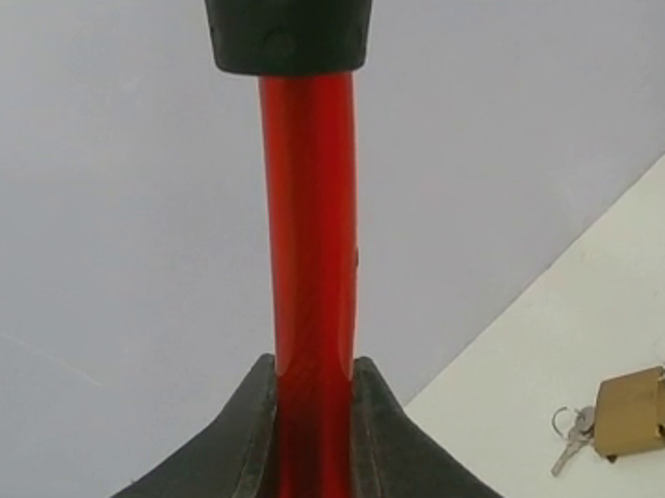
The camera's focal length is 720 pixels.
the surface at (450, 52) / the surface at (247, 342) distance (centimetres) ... 29.6
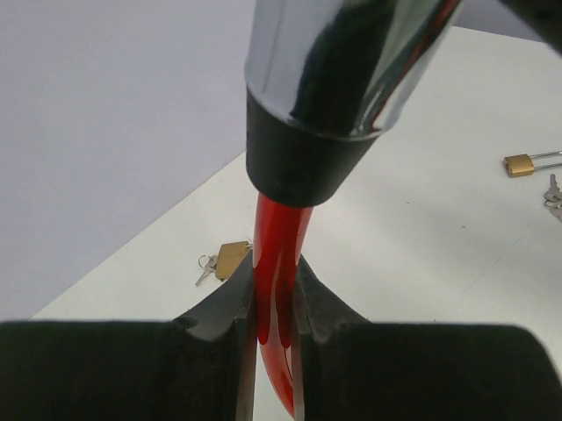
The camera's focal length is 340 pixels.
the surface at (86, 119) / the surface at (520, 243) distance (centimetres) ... 59.8
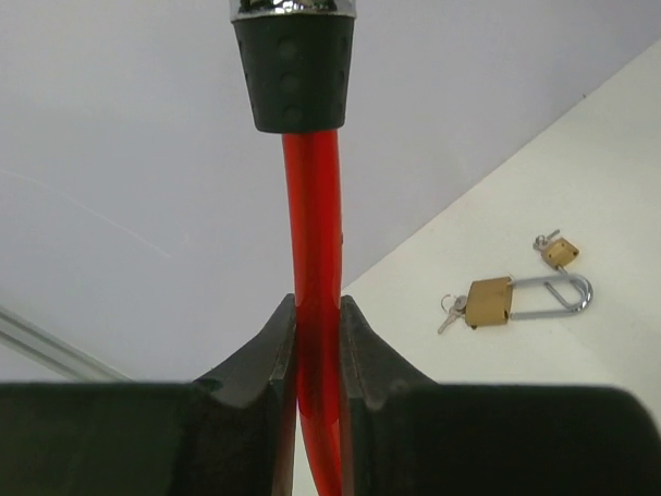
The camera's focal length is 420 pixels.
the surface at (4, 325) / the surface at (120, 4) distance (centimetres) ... 45.2
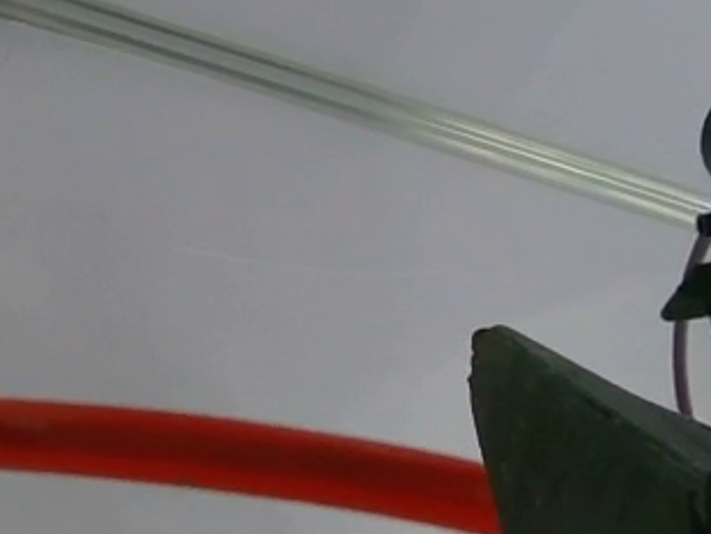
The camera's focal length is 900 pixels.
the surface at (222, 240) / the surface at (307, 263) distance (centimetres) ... 7.8
